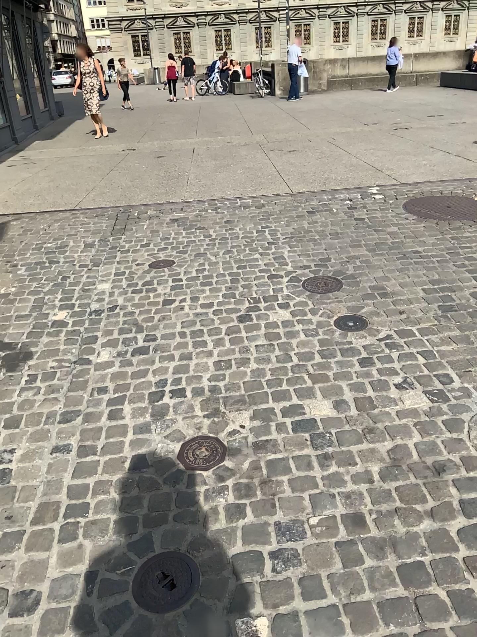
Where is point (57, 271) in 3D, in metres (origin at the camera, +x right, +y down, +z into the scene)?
(-1.29, -0.29, 3.79)

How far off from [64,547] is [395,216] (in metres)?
3.53

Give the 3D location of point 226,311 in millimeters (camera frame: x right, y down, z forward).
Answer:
(-67, -3, 3143)

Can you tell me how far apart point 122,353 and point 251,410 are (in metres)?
0.85

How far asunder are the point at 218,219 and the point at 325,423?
2787mm

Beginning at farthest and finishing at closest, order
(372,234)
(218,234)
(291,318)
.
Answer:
(218,234) → (372,234) → (291,318)

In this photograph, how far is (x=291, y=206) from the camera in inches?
188

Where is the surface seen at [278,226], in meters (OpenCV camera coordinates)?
(0.34, -0.70, 4.35)

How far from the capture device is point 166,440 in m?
2.20

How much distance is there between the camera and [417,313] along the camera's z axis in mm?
2949

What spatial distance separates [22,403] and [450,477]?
1.86 m

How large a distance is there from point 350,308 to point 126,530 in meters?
1.80

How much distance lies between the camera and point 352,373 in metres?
2.51

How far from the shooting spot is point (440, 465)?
77.0 inches

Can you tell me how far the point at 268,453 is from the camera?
209cm

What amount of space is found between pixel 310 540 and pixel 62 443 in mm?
1109

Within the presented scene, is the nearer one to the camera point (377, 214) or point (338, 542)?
point (338, 542)

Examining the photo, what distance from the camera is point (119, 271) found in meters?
3.76

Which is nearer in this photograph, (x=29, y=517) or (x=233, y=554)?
(x=233, y=554)

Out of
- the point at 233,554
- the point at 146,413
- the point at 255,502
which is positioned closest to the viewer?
the point at 233,554

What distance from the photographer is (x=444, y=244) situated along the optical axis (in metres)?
3.76

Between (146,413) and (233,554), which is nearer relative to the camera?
(233,554)

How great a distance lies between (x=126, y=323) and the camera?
3.09 meters
